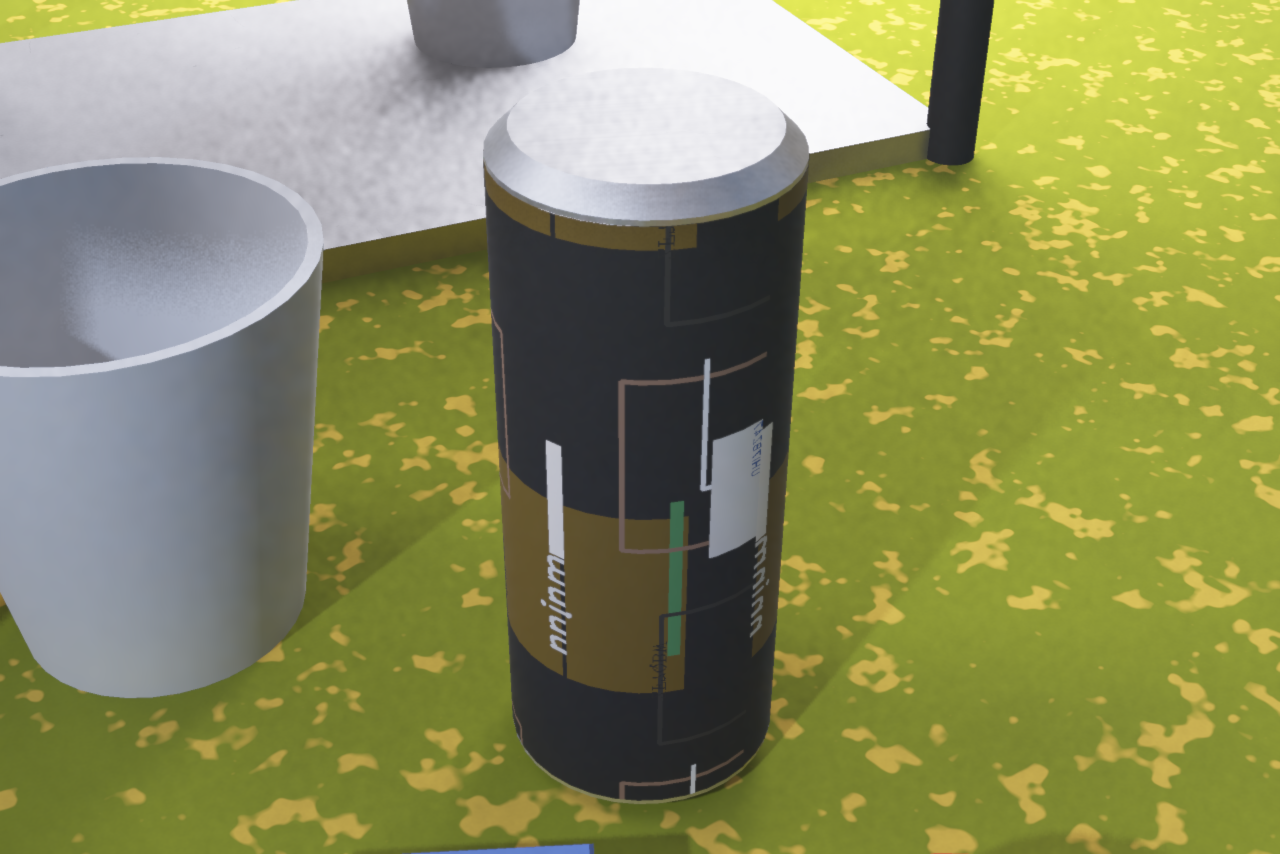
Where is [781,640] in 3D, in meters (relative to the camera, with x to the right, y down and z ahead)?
(0.031, 0.047, 0.361)

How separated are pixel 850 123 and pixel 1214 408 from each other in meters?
0.177

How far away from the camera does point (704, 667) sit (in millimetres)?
300

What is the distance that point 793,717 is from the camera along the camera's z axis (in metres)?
0.342

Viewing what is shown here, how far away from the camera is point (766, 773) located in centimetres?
32.9

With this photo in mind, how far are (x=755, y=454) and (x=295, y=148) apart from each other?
0.309 m

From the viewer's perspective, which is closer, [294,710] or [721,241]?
[721,241]

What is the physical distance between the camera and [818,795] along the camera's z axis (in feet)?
1.063

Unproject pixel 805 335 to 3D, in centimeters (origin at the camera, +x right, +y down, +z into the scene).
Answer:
(4.7, -2.6, 46.7)

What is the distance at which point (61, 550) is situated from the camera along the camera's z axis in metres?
0.315

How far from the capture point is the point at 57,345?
1.192 ft

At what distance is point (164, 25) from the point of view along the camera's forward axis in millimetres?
631

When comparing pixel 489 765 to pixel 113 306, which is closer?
pixel 489 765

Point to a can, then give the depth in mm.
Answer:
[643,419], 265 mm

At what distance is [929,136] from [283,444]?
0.305 metres

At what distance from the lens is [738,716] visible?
314 mm

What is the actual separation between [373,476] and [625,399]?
0.529ft

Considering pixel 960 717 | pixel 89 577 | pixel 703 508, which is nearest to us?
pixel 703 508
